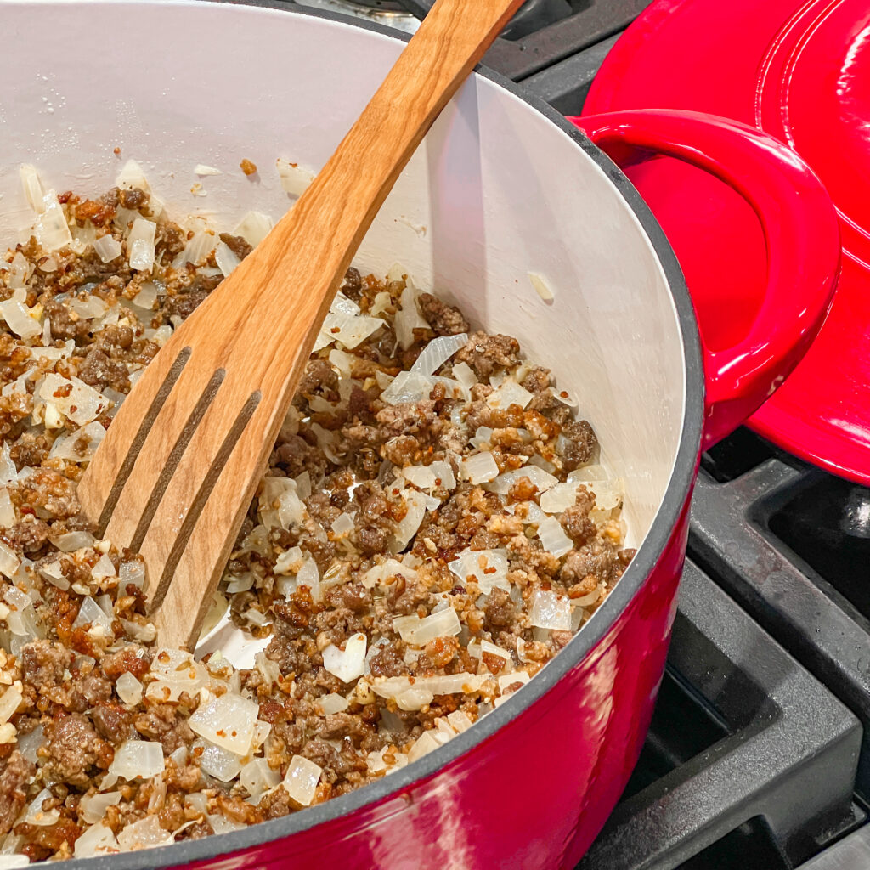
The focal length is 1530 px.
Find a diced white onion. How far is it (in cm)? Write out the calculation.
Pixel: (408, 317)
Opposite edges: (405, 350), (409, 279)
Size in the image = √((409 - 405)² + (350 - 279)²) = 71 px
True size ≈ 2.3 cm
Distance from the camera = focal length · true size / size in the image = 1530 · 2.3 / 71 = 49.6 cm
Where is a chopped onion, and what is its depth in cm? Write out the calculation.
Pixel: (426, 687)
Opposite edges: (375, 692), (483, 681)
Size in the image = √((483 - 375)² + (692 - 681)²) = 109 px
True size ≈ 2.9 cm
Distance from the camera = focal length · true size / size in the image = 1530 · 2.9 / 109 = 40.7 cm
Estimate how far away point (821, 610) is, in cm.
42.8
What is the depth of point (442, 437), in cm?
47.0
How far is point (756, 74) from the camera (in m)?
0.47
